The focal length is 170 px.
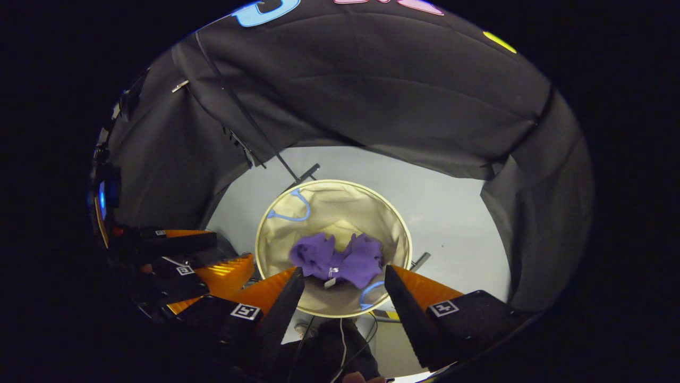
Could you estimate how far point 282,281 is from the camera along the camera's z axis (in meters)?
0.119
